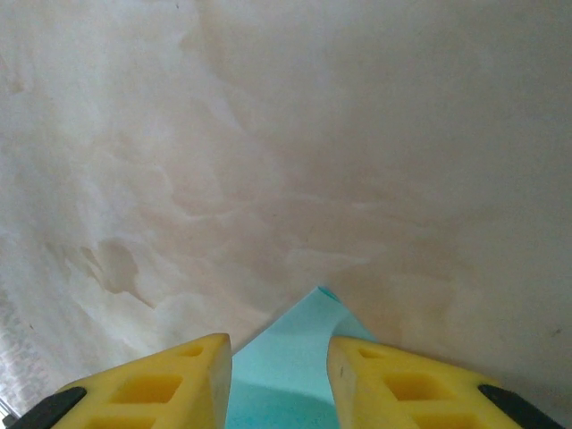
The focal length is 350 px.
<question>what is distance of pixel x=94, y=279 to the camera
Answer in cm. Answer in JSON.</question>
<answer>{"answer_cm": 15.7}</answer>
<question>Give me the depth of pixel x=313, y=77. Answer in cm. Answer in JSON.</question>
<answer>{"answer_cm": 6.8}</answer>
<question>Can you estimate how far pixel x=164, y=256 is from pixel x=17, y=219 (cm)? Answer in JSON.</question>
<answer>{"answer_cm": 11.8}</answer>
